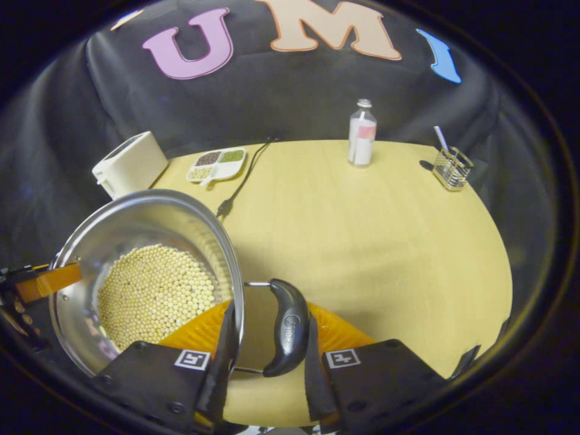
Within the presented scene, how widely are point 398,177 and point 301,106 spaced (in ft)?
1.141

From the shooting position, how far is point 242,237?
1.079 ft

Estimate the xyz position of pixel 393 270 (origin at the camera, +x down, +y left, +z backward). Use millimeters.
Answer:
(95, -172, -272)

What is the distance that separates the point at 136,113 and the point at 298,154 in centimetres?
56.5

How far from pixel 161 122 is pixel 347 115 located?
0.592 meters

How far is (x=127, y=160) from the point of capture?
317 mm

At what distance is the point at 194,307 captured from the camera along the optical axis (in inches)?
6.45

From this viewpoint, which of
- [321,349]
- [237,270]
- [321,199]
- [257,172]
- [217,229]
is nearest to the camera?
[321,349]

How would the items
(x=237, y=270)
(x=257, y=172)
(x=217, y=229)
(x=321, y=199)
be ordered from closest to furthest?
(x=237, y=270) < (x=217, y=229) < (x=321, y=199) < (x=257, y=172)

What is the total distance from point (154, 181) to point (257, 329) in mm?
513

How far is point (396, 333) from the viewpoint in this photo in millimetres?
199

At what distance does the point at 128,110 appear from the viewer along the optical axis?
37.1cm

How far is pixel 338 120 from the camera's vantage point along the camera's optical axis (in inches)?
20.24

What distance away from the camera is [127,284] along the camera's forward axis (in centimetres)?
16.9

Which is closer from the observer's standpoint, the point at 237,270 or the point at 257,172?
the point at 237,270

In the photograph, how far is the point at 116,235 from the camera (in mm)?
178

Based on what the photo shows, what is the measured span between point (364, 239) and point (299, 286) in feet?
0.470

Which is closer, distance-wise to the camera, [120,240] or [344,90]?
[120,240]

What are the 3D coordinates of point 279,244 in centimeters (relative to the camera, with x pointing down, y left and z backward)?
(5.0, 1.7, -31.7)

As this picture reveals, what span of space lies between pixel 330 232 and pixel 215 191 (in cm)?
26.9

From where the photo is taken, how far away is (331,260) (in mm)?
294

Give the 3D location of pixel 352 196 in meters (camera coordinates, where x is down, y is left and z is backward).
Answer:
(-0.050, -0.132, -0.390)

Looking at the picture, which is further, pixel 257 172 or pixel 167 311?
pixel 257 172
